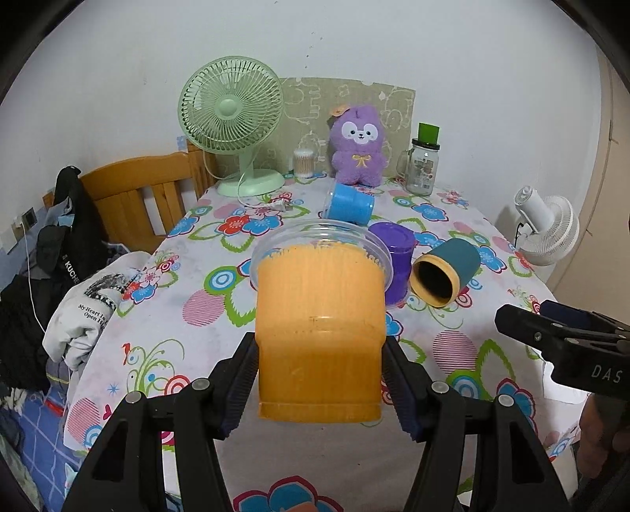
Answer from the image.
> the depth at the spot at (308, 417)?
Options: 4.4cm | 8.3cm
8.3cm
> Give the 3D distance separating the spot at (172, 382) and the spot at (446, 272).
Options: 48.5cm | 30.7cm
30.7cm
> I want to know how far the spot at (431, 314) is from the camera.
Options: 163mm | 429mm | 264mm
264mm
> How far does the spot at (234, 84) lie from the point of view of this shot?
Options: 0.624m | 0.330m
0.330m
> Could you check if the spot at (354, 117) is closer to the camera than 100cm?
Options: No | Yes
Yes
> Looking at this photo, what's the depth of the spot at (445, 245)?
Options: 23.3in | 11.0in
11.0in
